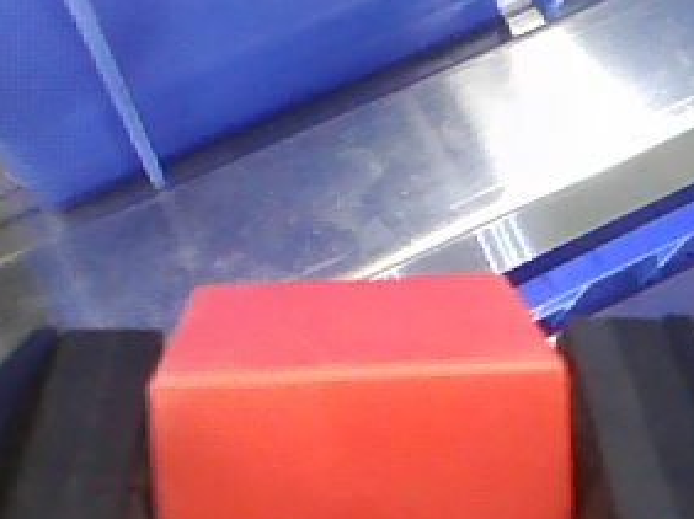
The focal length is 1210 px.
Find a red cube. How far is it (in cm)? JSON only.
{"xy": [348, 498], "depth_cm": 9.7}
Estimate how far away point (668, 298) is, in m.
0.78
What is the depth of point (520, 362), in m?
0.10
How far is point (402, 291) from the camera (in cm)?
11.7
